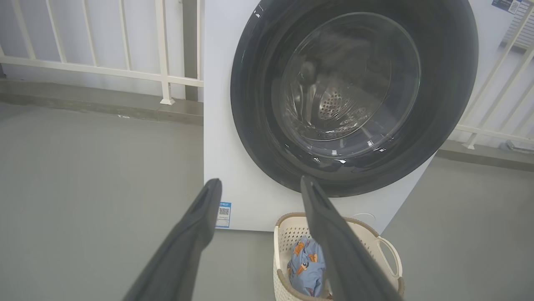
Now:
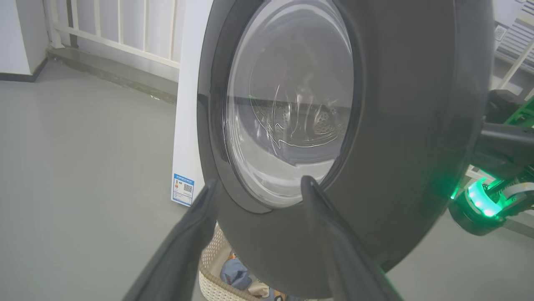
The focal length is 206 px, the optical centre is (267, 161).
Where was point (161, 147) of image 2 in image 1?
[160, 171]
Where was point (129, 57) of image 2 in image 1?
[77, 76]
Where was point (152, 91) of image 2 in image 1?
[118, 110]
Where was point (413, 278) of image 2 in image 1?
[435, 230]
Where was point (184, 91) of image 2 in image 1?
[212, 111]
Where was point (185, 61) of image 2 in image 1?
[212, 77]
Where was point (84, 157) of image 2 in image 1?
[81, 208]
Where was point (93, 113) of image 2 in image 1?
[63, 152]
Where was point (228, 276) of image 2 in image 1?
[309, 288]
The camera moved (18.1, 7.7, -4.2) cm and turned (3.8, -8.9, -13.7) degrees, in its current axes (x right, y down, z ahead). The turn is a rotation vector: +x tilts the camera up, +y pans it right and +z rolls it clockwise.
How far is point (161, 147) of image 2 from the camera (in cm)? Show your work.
Same point in image 1: (160, 171)
Lens distortion: small
Without the rotation = (160, 171) rotated by (-3.8, 8.9, 13.7) degrees = (197, 163)
Disparity in x = 197 - 161 = 36 px
Pixels from centre = 197 - 267 = -70 px
Depth = (focal length · move right - pixels from centre · move ahead) / disparity = (206 · 18.1 - (-70) · (-4.2)) / 36 = (3728.6 - 294) / 36 = 3434.6 / 36 = 95.4 cm
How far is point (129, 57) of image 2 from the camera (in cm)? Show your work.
Same point in image 1: (77, 76)
Lens distortion: too large to triangulate
Estimated depth ≈ 149.2 cm
